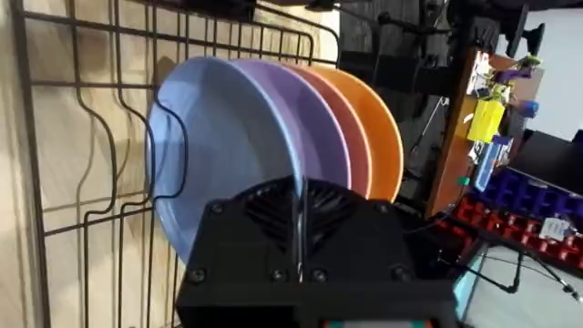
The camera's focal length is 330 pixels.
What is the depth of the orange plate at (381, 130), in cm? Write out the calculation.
Physical span ≈ 12.3 cm
Edges: (339, 70), (397, 192)
Span in pixels = sqrt((397 - 339)^2 + (192 - 70)^2) = 135 px
Distance = focal length * physical span / span in pixels = 330 * 12.3 / 135 = 30.1 cm
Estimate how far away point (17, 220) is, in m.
0.246
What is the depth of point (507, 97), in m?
1.568
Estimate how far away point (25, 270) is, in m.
0.260
